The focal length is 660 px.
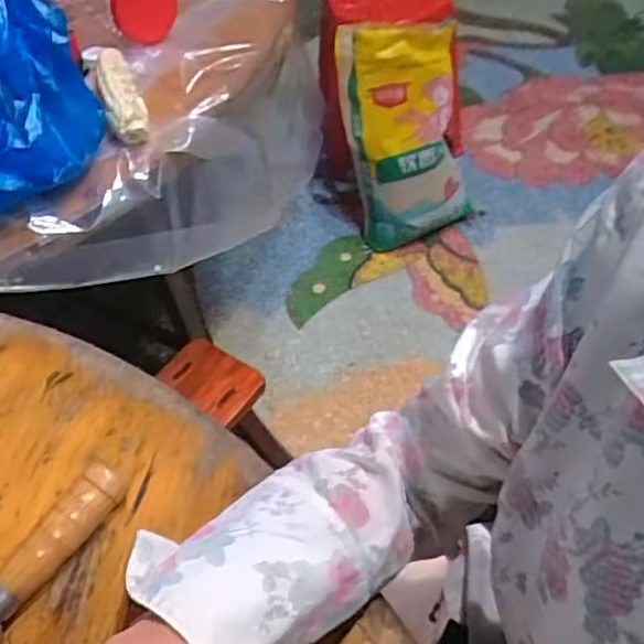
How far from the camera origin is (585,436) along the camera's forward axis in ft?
1.026

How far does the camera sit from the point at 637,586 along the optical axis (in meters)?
0.274

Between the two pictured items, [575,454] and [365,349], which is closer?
[575,454]

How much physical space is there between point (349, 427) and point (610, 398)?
1.068m

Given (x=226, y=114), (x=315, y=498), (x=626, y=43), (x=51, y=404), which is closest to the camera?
(x=315, y=498)

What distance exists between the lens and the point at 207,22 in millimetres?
869

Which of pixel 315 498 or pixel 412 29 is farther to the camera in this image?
pixel 412 29

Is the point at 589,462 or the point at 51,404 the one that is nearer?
the point at 589,462

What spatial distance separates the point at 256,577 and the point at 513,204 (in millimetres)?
1538

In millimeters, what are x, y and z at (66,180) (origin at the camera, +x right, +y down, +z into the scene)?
(-263, -146, 683)

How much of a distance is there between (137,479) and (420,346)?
103.9 cm

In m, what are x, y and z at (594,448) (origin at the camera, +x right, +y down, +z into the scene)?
(0.128, 0.059, 0.312)

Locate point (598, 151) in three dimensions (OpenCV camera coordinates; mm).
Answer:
(765, -472, 1837)

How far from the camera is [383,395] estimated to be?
1.388 meters

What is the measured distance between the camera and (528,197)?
1.721 metres

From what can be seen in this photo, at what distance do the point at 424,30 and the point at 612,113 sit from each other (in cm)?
77.5

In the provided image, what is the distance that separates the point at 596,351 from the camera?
29.2cm

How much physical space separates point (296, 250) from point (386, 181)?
0.288 metres

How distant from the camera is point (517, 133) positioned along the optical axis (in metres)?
1.880

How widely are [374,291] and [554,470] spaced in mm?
1245

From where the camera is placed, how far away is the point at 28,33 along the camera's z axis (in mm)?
622

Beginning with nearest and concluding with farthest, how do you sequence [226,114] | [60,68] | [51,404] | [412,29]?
1. [51,404]
2. [60,68]
3. [226,114]
4. [412,29]

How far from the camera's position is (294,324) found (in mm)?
1514
